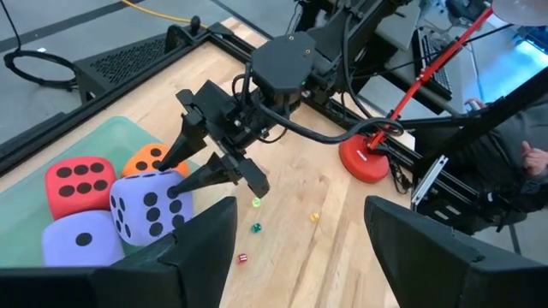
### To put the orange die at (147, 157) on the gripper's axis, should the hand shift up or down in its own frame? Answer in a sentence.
In the gripper frame, pointing straight at the orange die at (147, 157) requires the gripper to move down.

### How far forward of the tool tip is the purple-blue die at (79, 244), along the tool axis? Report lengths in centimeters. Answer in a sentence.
The remaining forward travel before the fingers are even with the purple-blue die at (79, 244) is 18.1 cm.

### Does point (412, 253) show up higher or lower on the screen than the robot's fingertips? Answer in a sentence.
Point (412, 253) is lower in the image.

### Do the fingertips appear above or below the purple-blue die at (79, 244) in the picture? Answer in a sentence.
In the picture, the fingertips are above the purple-blue die at (79, 244).

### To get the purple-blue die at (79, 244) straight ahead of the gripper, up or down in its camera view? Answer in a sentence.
In image space, the end effector points at the purple-blue die at (79, 244) after moving down.

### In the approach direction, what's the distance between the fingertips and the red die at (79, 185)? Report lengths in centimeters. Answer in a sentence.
Ignoring sideways offset, the red die at (79, 185) is ahead of the fingertips along the tool axis by 23.8 cm.

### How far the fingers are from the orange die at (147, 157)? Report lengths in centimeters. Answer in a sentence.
Measured from the fingertips, the orange die at (147, 157) is 38.5 cm away.

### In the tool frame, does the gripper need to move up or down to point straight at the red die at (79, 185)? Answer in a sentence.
For pointing at the red die at (79, 185), the required vertical shift in the tool frame is down.

